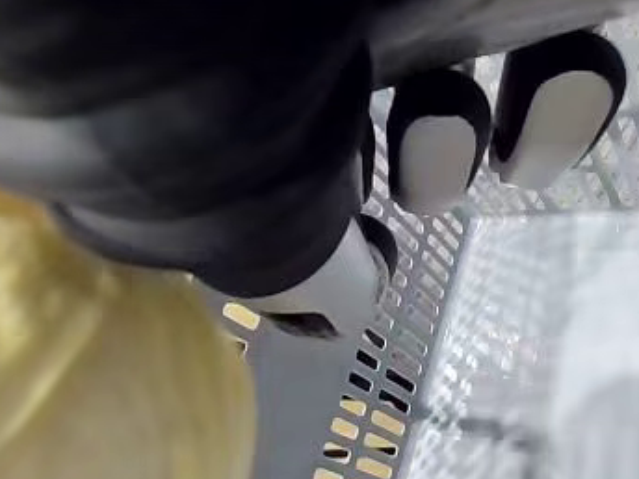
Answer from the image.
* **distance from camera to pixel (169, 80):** 51 mm
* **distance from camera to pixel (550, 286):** 352 mm
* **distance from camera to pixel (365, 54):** 70 mm
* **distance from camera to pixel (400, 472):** 345 mm
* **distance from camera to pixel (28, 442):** 94 mm
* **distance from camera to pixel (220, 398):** 120 mm
